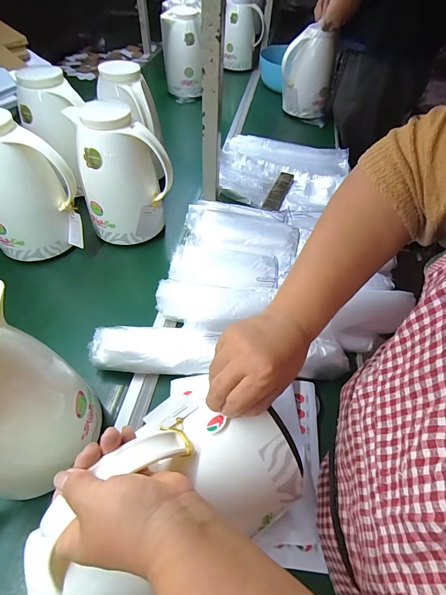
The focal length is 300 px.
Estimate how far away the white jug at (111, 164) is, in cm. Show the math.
Edges: (107, 101), (143, 242)
Physical span ≈ 30.1 cm
Span in the image = sqrt((143 - 107)^2 + (242 - 101)^2) = 146 px
Depth = focal length * physical span / span in the image = 300 * 30.1 / 146 = 61.8 cm
